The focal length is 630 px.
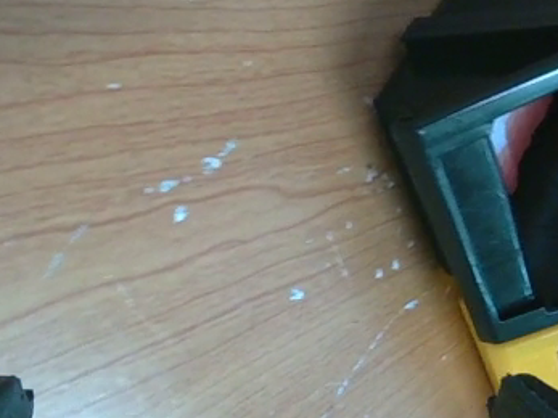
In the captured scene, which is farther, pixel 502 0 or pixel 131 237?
pixel 502 0

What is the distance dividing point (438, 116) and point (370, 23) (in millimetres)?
51

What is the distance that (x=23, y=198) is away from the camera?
0.430 feet

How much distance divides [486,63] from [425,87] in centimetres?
2.2

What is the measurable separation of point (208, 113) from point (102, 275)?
0.052 m

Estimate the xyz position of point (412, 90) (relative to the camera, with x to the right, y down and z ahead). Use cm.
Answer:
(4.7, -4.2, 22.5)

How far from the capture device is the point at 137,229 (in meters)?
0.155

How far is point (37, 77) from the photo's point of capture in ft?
0.429

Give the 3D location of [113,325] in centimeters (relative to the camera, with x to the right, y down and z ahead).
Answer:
(-4.0, 2.8, 15.3)

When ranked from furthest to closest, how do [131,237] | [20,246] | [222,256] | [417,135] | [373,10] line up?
[373,10]
[417,135]
[222,256]
[131,237]
[20,246]

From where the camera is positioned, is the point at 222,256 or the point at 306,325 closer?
the point at 222,256

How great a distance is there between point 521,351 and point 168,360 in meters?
0.165

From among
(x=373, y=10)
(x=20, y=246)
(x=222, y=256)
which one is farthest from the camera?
(x=373, y=10)

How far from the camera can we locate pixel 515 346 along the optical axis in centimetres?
26.5

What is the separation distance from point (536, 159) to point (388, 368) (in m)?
0.131

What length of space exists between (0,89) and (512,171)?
0.240 metres

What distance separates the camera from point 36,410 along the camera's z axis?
138 mm

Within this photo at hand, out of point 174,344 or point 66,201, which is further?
point 174,344

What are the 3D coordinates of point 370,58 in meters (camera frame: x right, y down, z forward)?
(0.033, -0.055, 0.229)

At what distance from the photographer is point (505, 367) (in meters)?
0.275

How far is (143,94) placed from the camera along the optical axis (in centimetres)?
15.3

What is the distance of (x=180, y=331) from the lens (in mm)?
170

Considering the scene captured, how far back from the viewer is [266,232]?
7.64 inches
